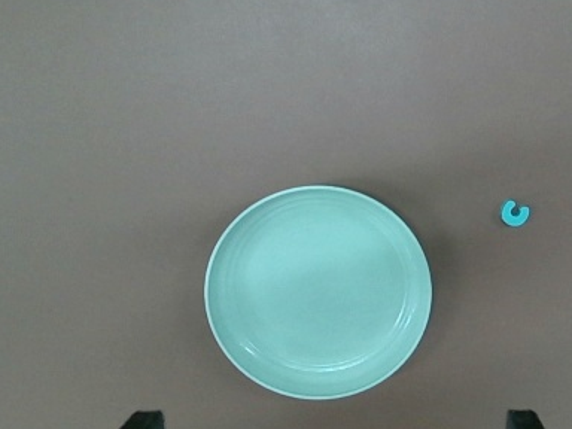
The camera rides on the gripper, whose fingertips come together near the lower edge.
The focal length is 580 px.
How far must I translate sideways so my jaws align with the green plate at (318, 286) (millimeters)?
41 millimeters to the left

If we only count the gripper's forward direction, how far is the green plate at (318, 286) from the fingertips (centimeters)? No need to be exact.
36 centimeters

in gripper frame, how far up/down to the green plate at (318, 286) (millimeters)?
44 millimeters down

